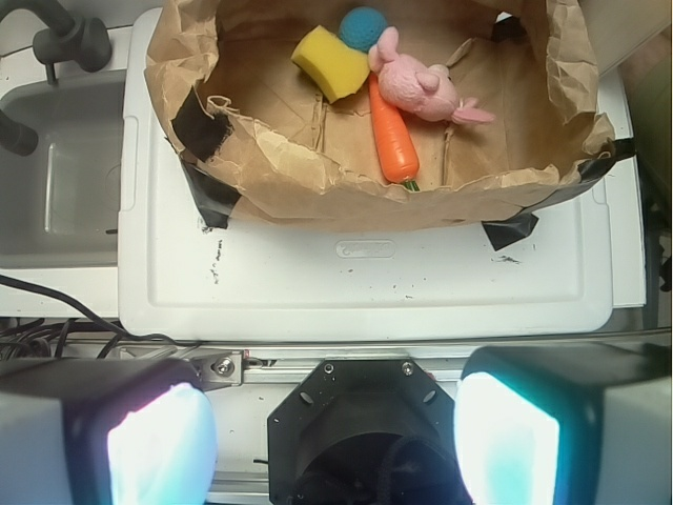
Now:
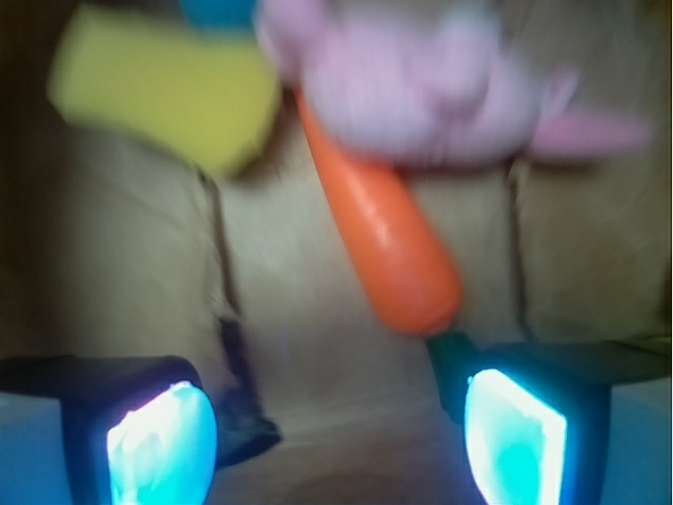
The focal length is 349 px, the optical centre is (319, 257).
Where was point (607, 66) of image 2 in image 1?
[494, 102]
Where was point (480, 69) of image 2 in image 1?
[437, 80]
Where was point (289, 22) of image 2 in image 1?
[384, 50]
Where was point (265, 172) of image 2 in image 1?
[347, 109]
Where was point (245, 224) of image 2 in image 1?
[333, 128]
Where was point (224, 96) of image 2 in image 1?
[351, 69]
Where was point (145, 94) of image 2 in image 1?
[327, 58]
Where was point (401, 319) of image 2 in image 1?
[394, 170]
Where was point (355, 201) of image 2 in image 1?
[386, 122]
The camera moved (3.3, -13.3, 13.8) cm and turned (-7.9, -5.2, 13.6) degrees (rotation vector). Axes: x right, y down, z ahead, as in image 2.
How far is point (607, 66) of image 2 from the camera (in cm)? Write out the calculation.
Same point in image 1: (494, 102)
Lens distortion: too large to triangulate
Depth by eye: about 10.5 cm
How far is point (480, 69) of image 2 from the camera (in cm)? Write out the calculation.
Same point in image 1: (437, 80)
Lens distortion: too large to triangulate
Depth by eye: about 7.3 cm
